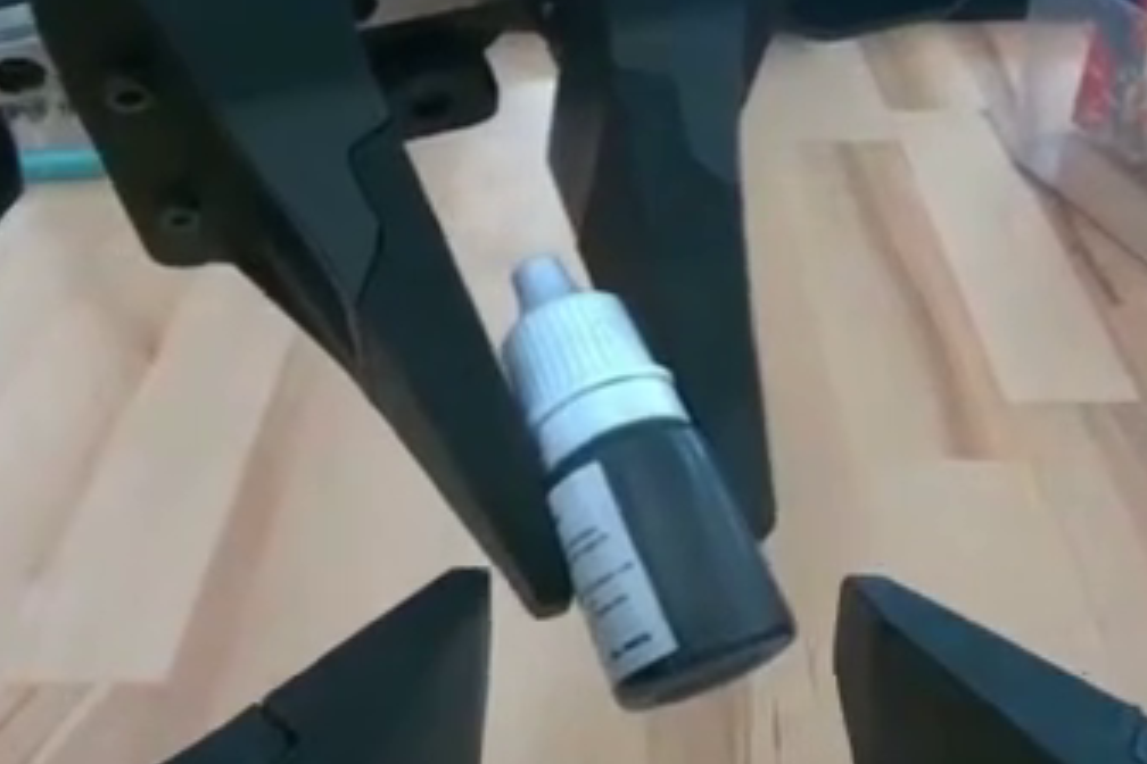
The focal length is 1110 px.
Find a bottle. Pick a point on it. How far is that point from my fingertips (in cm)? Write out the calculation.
Where the fingertips would meet: pixel (689, 614), depth ≈ 10.9 cm
Bottle: pixel (677, 598), depth ≈ 10.2 cm
Forward = object depth - fingertip depth = 10.2 - 10.9 = -0.7 cm
Right of the fingertips ≈ -0.2 cm
Down from the fingertips ≈ -0.3 cm
Distance = √(forward² + right² + down²) = √((-0.7)² + (-0.2)² + (-0.3)²) = 0.8 cm
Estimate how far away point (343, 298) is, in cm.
11.2
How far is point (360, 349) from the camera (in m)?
0.118
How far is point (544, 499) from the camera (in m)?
0.112
